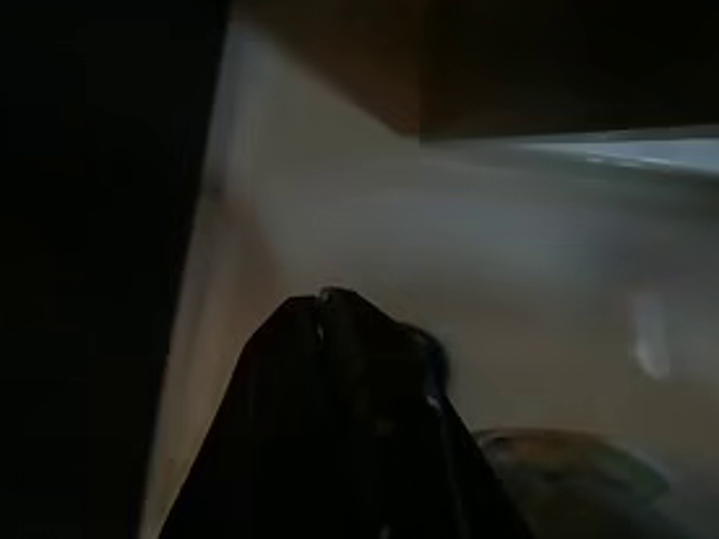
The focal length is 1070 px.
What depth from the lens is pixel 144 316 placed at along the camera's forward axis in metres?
0.650

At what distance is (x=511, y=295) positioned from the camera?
67.5cm

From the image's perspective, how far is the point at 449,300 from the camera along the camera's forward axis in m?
0.675

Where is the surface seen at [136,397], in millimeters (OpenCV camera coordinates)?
(-140, 79, 655)

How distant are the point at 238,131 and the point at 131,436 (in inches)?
7.96

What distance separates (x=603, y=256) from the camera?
0.679 meters

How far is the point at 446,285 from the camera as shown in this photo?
0.673 metres

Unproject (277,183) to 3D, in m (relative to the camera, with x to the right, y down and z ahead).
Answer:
(-0.051, -0.054, 0.648)

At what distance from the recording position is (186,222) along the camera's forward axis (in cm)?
65.0

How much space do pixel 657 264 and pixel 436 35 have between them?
0.660ft

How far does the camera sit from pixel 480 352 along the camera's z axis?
67.8 centimetres

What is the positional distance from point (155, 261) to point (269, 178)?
0.289 feet

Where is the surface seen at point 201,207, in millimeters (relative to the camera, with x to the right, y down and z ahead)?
(-99, -40, 651)

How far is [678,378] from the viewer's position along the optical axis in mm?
689

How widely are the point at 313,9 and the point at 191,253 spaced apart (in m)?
0.170

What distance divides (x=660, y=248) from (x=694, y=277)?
0.028 meters

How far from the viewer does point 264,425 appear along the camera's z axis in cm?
8.7

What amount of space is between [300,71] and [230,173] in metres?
0.076
